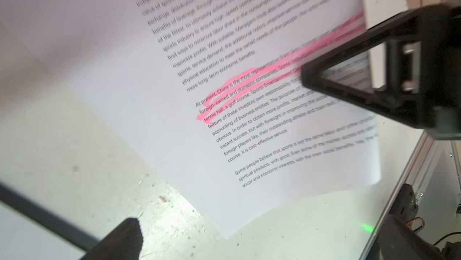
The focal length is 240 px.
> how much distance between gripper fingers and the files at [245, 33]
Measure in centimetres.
12.9 cm away.
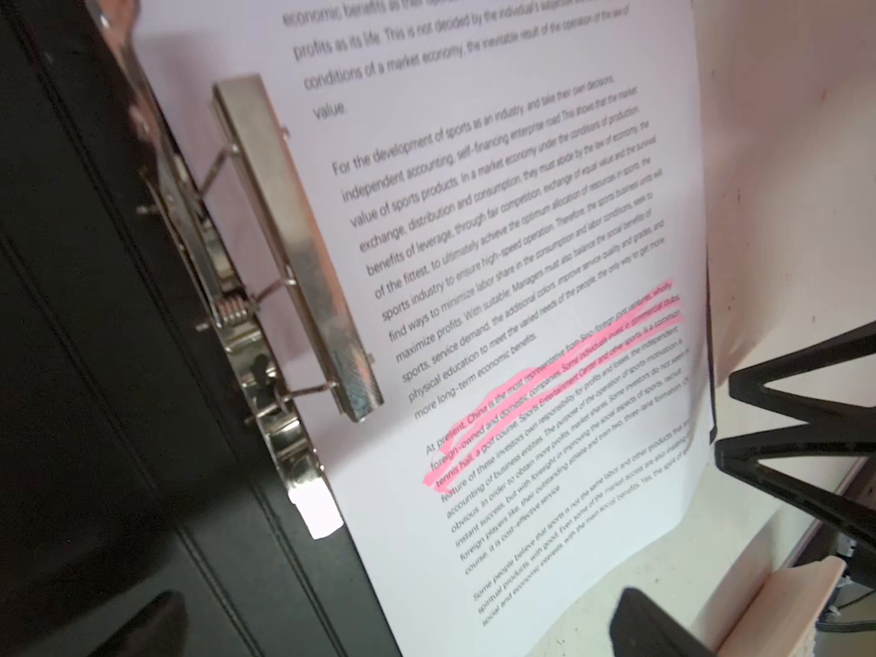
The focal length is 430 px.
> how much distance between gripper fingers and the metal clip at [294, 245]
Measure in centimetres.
7.9 cm away.
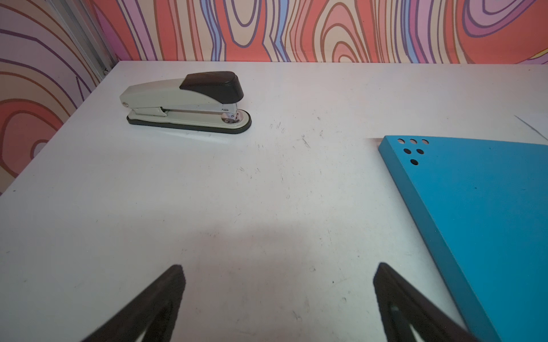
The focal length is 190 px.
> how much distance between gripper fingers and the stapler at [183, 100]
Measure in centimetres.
20.8 cm away.
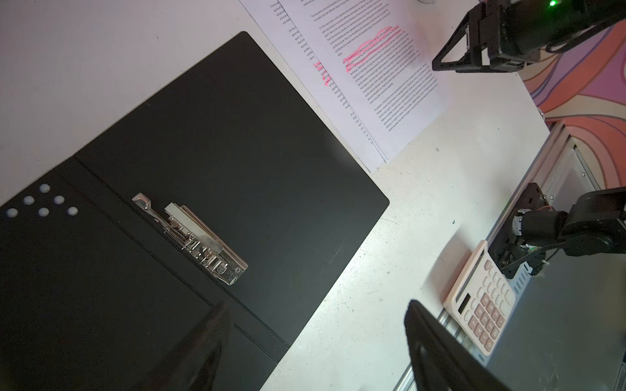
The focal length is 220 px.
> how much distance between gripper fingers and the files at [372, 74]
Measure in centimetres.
35.9 cm away.
